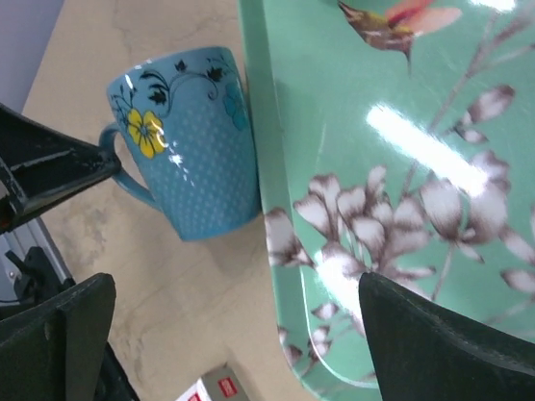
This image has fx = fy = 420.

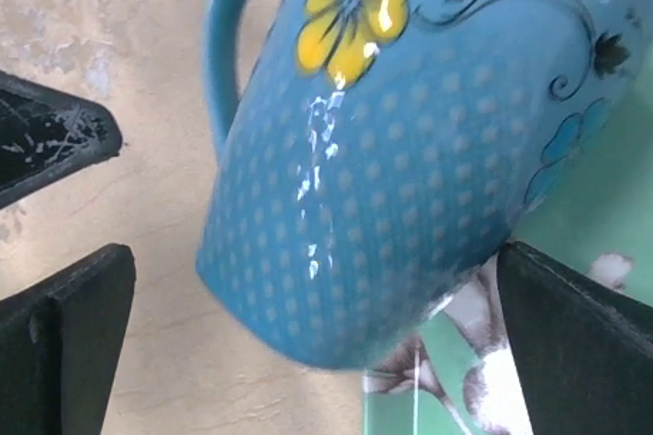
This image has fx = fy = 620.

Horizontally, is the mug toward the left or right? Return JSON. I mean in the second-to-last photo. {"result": "left"}
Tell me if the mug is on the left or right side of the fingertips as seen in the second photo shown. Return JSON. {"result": "right"}
